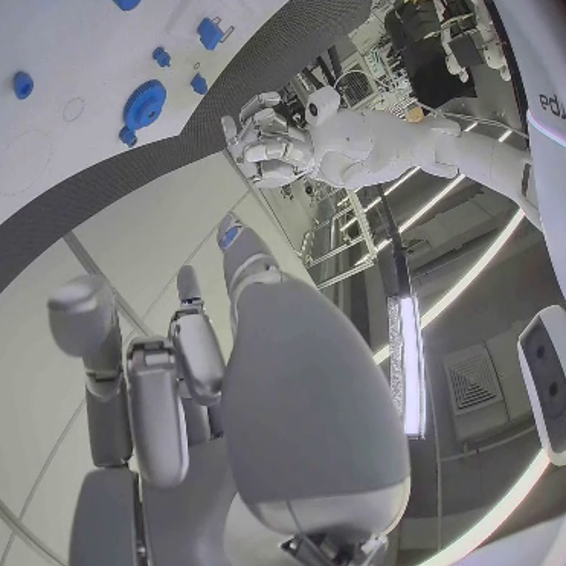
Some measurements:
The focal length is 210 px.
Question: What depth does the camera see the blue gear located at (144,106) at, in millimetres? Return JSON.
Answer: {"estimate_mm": 188}

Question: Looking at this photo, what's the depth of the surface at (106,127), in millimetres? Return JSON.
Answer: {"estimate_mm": 169}

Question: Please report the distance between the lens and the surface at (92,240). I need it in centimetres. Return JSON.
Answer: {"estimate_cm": 60.9}

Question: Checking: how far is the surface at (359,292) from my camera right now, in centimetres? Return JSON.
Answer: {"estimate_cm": 332.5}

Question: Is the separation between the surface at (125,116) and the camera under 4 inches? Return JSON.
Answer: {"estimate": false}

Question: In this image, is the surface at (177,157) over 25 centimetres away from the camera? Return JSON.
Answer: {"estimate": true}

